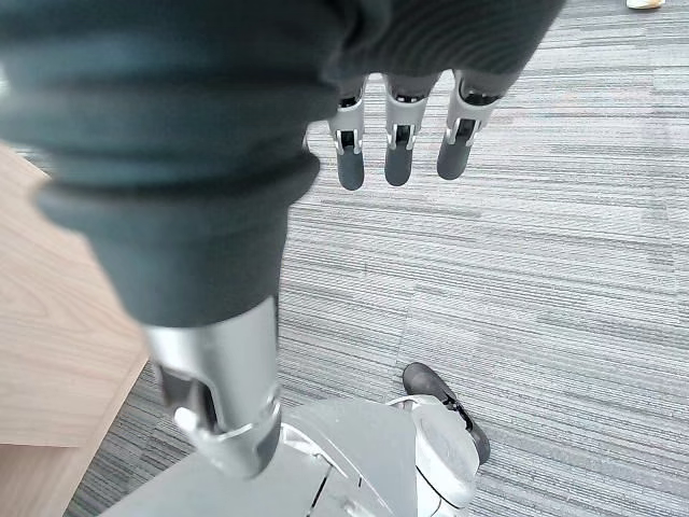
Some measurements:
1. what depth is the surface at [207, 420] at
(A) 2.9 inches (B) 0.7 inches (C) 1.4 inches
(A)
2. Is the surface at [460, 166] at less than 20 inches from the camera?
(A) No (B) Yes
(B)
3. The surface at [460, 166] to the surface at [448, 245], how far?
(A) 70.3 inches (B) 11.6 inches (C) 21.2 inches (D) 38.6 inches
(C)
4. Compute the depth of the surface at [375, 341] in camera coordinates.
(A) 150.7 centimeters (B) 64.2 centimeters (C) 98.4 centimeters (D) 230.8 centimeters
(B)
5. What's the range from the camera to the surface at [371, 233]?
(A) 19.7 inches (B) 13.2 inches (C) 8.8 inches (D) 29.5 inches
(D)
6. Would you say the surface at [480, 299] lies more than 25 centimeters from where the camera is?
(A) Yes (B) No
(A)
